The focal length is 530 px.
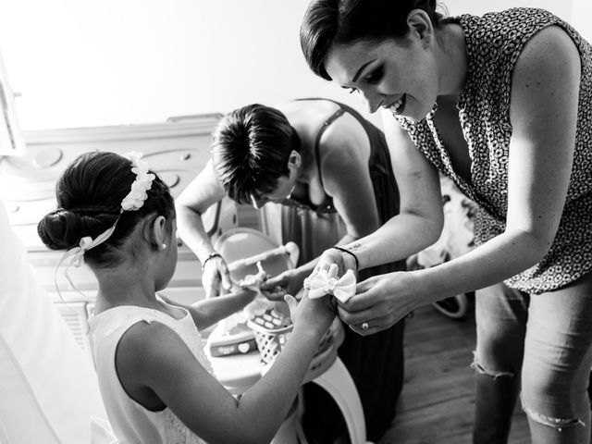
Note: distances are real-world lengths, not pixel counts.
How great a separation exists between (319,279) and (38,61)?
71.1 inches

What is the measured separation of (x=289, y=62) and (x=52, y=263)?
121 centimetres

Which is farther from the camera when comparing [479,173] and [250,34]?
[250,34]

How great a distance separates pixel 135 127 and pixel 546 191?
57.0 inches

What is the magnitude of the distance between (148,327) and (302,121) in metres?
0.76

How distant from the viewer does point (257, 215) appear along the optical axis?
172 centimetres

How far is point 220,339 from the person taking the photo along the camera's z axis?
129 centimetres

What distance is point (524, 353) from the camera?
1.13 metres

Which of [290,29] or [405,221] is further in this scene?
[290,29]

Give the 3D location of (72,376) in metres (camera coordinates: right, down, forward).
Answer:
(-0.50, 0.35, 1.18)

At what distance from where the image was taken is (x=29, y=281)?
117cm

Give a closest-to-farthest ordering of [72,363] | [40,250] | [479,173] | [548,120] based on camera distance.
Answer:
[548,120] < [479,173] < [72,363] < [40,250]

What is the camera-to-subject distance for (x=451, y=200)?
2.35m

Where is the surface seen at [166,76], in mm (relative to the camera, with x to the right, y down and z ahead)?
(-527, -595, 2148)

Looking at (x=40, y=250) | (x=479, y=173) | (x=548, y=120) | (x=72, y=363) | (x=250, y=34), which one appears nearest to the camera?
(x=548, y=120)

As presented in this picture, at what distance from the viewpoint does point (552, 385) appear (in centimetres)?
100

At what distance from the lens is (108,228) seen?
31.9 inches

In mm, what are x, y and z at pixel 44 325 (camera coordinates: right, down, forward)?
(-551, 226, 1154)

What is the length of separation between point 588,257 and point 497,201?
0.62 feet

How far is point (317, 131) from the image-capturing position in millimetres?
1354

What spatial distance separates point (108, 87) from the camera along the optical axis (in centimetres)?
216

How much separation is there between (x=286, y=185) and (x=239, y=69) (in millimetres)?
1051

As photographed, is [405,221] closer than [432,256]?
Yes
